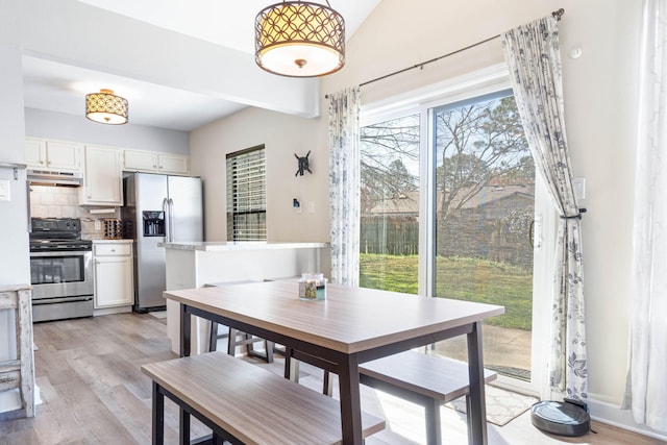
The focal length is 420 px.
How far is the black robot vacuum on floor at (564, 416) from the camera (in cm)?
220.7
